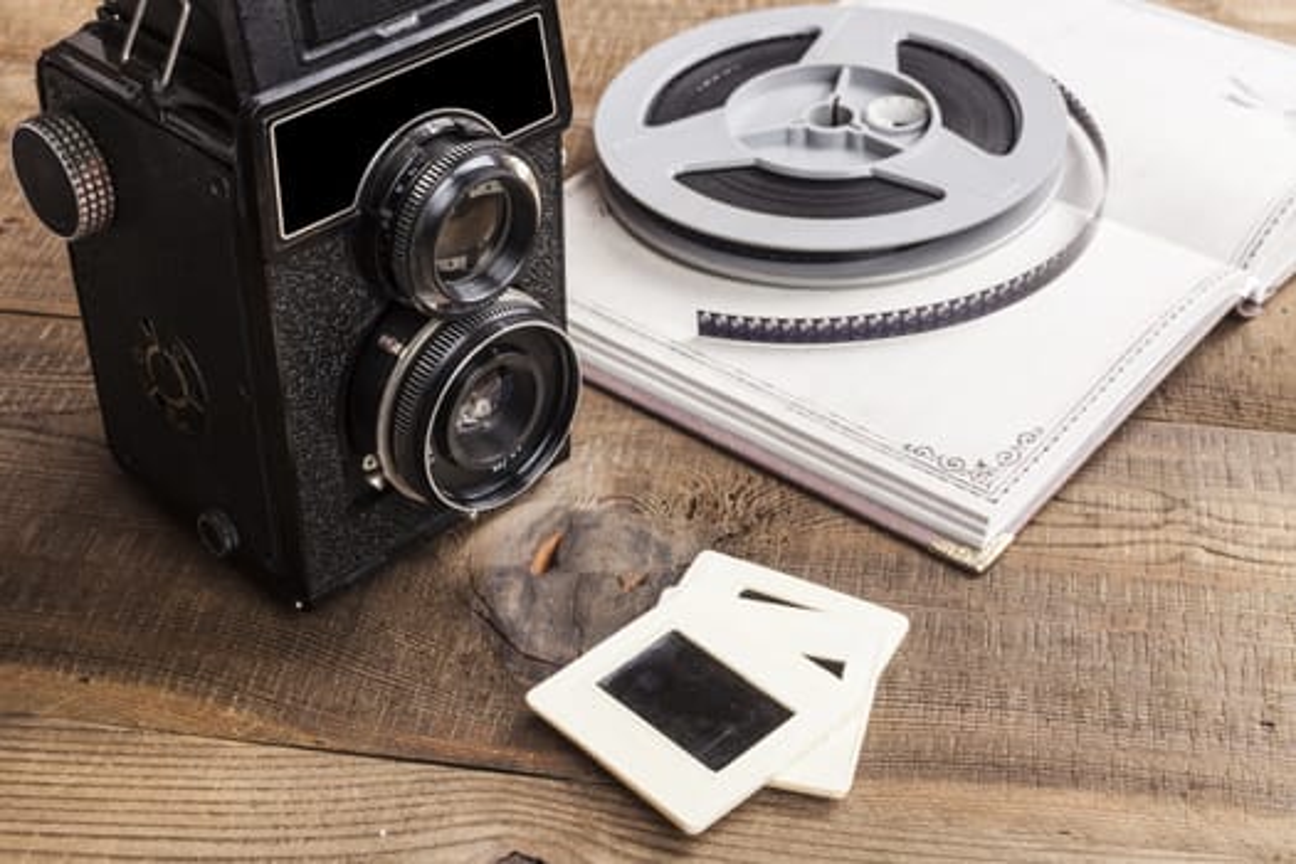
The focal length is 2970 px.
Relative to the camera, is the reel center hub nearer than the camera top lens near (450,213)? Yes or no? no
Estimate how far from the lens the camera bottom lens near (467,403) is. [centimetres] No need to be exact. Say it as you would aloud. seventy centimetres
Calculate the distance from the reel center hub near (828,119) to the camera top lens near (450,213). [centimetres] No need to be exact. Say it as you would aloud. twenty-one centimetres
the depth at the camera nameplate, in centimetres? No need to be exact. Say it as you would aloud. sixty-four centimetres
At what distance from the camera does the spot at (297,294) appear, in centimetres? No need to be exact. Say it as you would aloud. sixty-five centimetres
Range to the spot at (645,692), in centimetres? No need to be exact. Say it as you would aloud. sixty-seven centimetres
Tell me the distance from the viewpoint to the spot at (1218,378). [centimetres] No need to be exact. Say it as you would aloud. seventy-eight centimetres
